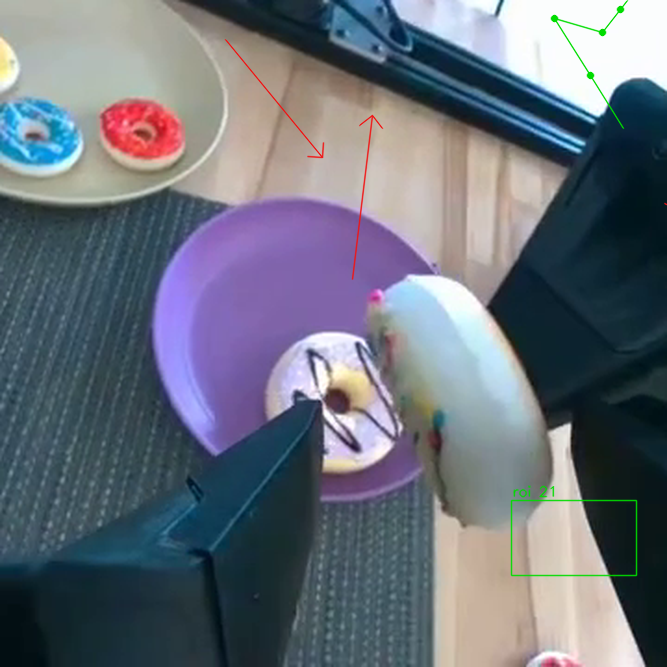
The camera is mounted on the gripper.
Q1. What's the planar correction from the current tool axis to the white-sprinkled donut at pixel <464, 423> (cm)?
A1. Right: 0.0 cm, up: 0.2 cm

